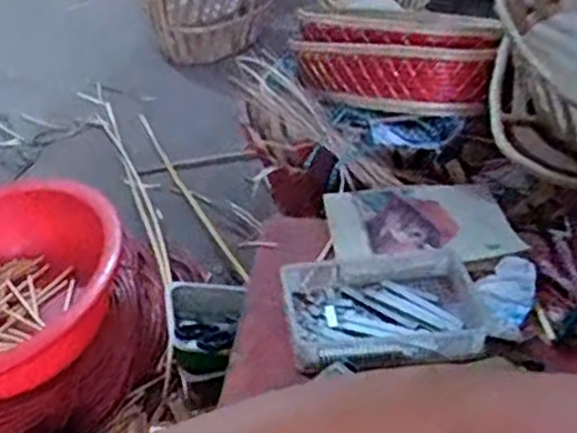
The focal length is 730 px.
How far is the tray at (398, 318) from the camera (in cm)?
97.2
